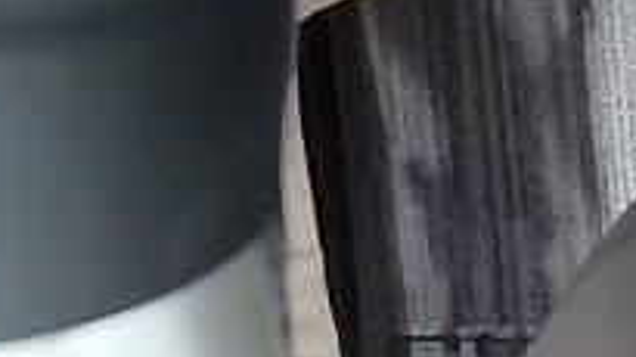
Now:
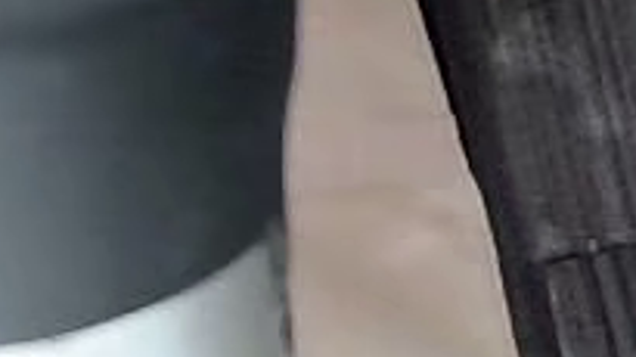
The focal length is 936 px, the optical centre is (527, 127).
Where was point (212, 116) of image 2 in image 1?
on the gripper
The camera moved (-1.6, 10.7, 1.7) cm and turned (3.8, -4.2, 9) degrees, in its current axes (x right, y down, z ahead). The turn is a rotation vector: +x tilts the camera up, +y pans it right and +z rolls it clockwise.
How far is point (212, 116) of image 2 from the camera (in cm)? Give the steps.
Match in image 1: it moves with the camera, so can't triangulate
Depth ≈ 6.0 cm
